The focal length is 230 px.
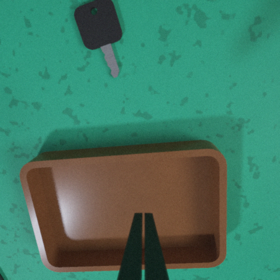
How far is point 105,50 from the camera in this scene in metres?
0.134

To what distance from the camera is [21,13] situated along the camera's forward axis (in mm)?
133

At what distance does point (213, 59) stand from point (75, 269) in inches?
6.51

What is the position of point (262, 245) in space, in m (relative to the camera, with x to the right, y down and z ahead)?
(0.089, 0.077, 0.168)

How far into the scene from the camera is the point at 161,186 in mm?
156

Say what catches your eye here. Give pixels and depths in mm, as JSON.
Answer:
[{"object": "tray", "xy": [110, 196], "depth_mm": 160}, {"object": "key", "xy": [100, 29], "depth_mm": 131}]

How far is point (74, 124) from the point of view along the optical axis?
0.150 m

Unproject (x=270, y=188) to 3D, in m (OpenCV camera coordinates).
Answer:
(0.088, 0.033, 0.155)

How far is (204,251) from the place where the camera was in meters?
0.162

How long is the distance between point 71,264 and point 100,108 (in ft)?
0.367

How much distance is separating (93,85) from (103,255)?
0.396 ft

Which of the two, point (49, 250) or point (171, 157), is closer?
point (171, 157)

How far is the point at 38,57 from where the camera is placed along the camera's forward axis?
14.0 centimetres

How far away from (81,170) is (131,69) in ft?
0.241

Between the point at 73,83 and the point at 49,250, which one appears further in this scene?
the point at 49,250

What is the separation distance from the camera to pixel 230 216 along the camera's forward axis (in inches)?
6.41

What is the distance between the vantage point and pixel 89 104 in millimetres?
146
